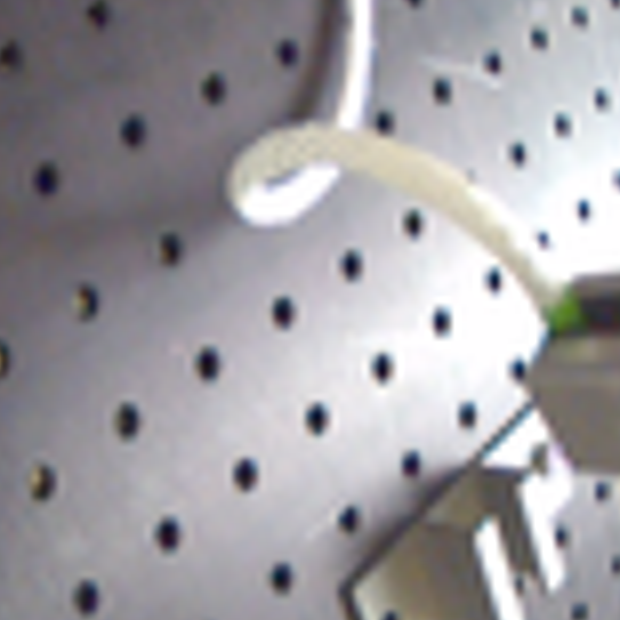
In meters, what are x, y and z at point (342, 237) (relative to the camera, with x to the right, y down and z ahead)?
(0.009, -0.016, 0.242)

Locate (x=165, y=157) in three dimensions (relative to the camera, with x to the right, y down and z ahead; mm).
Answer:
(-37, -30, 215)

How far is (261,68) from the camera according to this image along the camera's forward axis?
9.04 inches

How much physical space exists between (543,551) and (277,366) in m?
0.089

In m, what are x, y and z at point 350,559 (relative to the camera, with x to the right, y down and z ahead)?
(0.011, 0.054, 0.240)

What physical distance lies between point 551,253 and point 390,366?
0.238 feet

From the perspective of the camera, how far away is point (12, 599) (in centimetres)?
19.2

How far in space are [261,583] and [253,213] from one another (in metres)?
0.075

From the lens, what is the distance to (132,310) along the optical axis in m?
0.210

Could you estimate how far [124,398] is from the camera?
20.8 centimetres

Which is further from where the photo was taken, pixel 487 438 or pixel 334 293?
pixel 487 438

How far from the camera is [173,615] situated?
213 millimetres

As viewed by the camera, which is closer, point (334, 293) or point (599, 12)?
point (334, 293)

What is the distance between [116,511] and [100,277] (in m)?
0.044

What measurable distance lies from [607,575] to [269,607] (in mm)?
141

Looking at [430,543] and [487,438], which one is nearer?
[430,543]

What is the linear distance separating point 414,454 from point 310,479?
0.038 metres

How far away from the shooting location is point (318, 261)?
0.237 meters

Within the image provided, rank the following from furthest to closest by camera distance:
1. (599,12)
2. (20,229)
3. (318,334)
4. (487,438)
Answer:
(599,12) > (487,438) > (318,334) > (20,229)

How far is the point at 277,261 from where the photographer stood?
0.231 m

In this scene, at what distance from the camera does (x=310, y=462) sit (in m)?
0.235

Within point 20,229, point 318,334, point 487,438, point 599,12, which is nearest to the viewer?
point 20,229

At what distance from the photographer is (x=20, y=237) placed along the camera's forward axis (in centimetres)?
19.6
